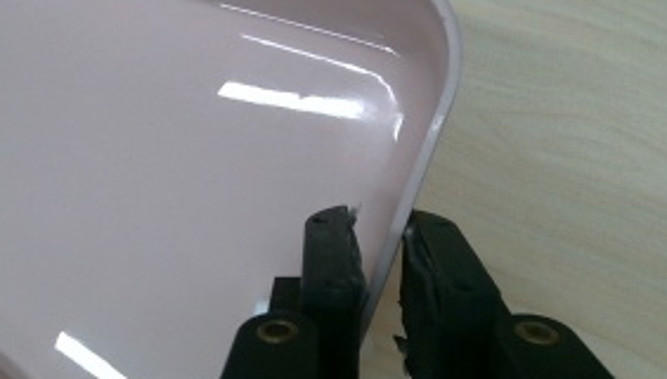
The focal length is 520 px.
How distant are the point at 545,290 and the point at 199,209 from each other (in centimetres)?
13.5

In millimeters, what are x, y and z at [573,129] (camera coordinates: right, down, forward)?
(92, -23, 198)

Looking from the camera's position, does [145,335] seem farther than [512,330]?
Yes

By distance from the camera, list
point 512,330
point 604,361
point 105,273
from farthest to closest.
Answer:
point 105,273 → point 604,361 → point 512,330

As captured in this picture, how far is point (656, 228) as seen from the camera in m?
0.186

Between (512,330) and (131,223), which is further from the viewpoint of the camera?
(131,223)

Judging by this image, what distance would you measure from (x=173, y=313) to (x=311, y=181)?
75 mm

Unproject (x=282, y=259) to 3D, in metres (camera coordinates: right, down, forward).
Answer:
(-0.019, 0.026, 0.188)

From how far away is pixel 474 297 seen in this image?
0.255 ft

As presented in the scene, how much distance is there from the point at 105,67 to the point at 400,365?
17.3 centimetres

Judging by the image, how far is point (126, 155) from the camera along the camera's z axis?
211 mm

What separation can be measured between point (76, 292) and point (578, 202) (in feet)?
0.661

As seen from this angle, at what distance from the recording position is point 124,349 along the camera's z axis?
0.655ft

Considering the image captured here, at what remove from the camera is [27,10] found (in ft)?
0.762

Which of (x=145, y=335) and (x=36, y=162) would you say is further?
(x=36, y=162)

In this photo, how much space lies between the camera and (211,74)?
207mm

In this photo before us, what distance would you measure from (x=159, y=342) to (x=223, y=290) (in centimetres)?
3.4

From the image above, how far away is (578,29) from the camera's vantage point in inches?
8.00

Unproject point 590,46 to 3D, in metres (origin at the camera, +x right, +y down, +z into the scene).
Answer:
(0.099, -0.055, 0.201)

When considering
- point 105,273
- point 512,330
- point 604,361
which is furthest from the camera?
point 105,273

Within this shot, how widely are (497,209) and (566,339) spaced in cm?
13.3

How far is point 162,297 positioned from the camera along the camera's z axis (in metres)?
0.199

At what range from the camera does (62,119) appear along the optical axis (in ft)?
0.723
